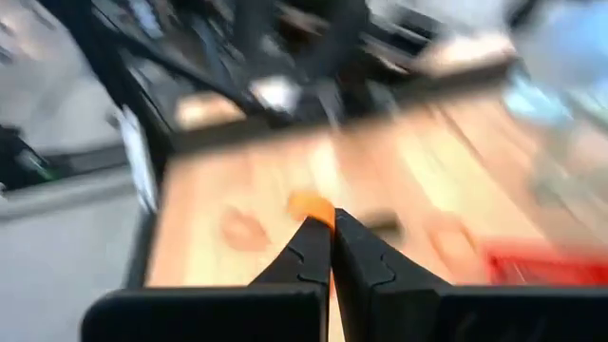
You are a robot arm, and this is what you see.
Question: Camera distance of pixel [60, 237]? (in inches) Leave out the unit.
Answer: 61.2

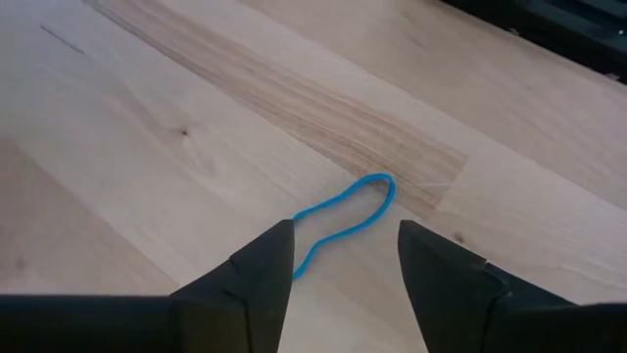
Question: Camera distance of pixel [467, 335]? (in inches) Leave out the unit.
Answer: 2.6

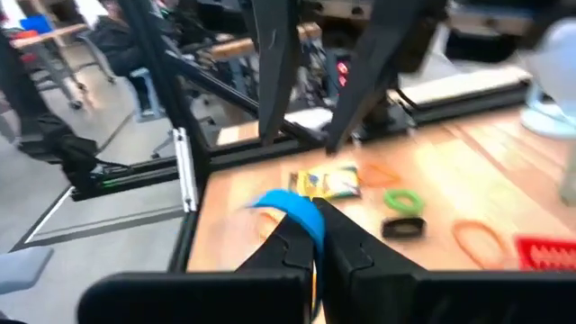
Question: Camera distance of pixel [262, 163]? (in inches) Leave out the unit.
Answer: 23.0

